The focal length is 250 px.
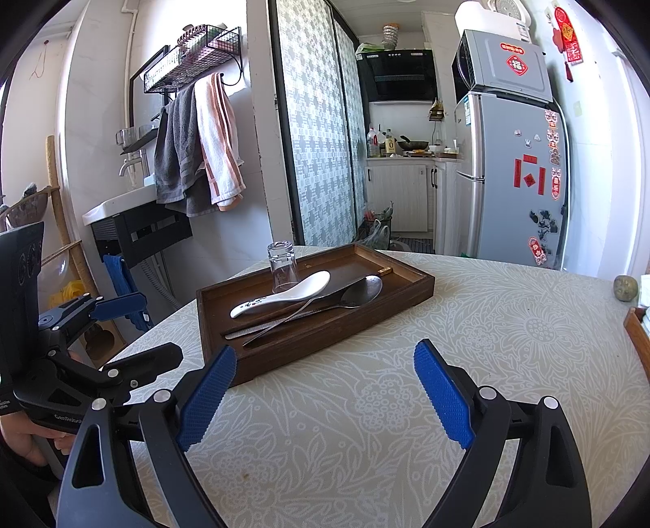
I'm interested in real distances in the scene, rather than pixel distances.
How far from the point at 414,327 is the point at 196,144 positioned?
680 mm

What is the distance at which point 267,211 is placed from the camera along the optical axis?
0.746 metres

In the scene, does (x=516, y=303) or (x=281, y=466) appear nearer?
(x=281, y=466)

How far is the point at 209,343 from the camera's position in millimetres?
224

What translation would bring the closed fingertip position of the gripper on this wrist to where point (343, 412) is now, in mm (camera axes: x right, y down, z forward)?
(14, 72, 46)

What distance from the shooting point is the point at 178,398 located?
0.211ft

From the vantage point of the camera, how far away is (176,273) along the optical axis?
1071mm

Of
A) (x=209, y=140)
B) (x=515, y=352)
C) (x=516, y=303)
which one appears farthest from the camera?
(x=209, y=140)

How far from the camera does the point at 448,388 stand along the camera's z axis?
0.071 m

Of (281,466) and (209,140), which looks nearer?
(281,466)

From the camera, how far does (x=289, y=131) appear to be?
34.34 inches

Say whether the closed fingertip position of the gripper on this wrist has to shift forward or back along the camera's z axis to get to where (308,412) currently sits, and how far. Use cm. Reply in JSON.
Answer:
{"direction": "forward", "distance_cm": 4.8}

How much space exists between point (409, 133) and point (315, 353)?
251.9cm

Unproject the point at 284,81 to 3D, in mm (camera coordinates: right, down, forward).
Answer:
(-161, -782, 782)

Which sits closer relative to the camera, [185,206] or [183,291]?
[185,206]

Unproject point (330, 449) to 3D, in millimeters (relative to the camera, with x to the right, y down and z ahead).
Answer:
(5, 124, 145)

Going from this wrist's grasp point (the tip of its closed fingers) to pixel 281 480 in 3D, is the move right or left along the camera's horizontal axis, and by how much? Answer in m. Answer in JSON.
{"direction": "left", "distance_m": 0.030}

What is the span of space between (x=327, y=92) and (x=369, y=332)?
4.828ft

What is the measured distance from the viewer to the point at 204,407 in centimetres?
7.2

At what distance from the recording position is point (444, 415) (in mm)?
69

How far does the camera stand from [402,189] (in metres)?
1.986

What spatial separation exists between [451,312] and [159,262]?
119.1 centimetres

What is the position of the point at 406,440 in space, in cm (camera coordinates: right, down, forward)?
(5.9, 11.9, 14.3)

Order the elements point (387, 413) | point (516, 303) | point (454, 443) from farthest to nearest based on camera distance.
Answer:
point (516, 303)
point (387, 413)
point (454, 443)

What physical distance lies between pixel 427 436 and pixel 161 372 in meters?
0.184

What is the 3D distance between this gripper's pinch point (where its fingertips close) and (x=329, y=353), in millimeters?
117

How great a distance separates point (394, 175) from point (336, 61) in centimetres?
107.1
